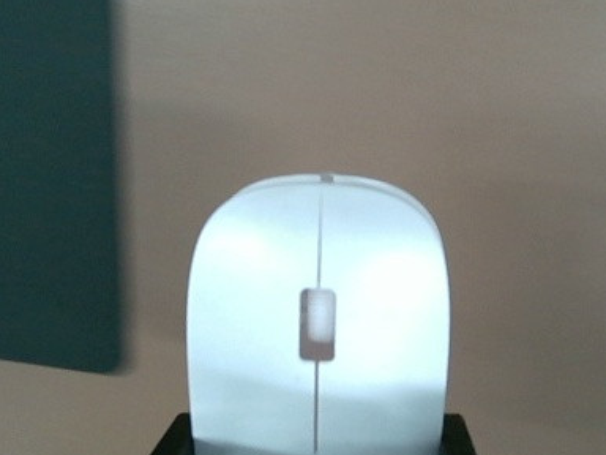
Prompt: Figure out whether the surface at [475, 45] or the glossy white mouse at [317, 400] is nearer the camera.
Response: The glossy white mouse at [317, 400]

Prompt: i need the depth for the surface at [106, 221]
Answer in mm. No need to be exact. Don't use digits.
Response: Three hundred six millimetres

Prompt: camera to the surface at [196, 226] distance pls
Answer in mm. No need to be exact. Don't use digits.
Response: Two hundred ninety-eight millimetres

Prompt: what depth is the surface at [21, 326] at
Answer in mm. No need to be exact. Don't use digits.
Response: Three hundred thirty-two millimetres

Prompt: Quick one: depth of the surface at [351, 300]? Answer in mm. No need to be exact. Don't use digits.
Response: One hundred twenty-five millimetres

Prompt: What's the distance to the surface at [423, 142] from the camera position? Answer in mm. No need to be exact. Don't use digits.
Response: Two hundred sixty-seven millimetres

